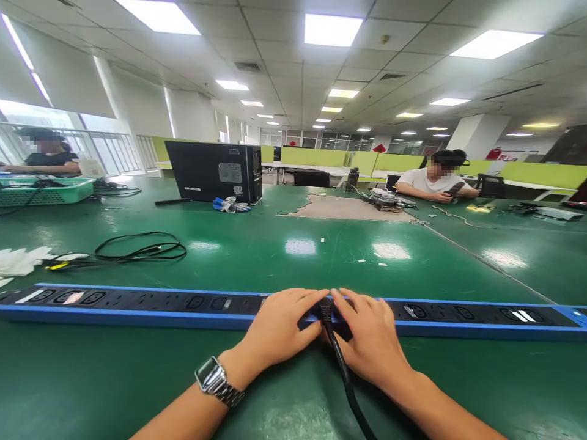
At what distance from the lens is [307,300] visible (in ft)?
0.918

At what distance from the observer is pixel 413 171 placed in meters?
1.654

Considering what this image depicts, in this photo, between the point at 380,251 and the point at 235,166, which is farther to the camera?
the point at 235,166

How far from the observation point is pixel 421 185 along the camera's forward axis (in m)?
1.696

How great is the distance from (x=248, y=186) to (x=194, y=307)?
778mm

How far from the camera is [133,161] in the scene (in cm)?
487.8

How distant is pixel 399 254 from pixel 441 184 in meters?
1.526

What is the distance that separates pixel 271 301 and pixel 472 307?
372mm

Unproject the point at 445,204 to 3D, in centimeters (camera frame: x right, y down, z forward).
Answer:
(118.6, -16.3, 147.1)

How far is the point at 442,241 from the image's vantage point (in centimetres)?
71.7

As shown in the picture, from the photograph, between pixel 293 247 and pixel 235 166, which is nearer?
pixel 293 247

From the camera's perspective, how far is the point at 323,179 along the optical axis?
7.151 feet

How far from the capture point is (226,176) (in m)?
0.967

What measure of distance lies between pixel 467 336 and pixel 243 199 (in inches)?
38.93

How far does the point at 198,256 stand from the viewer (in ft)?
1.745

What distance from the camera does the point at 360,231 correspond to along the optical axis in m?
0.767

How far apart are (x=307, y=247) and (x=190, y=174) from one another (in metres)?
0.804

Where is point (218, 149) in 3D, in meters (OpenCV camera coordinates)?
(-0.339, -0.425, 0.893)

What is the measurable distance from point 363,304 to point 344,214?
2.326 feet

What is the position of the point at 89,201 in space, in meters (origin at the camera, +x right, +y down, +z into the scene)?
(-1.044, -0.128, 1.014)
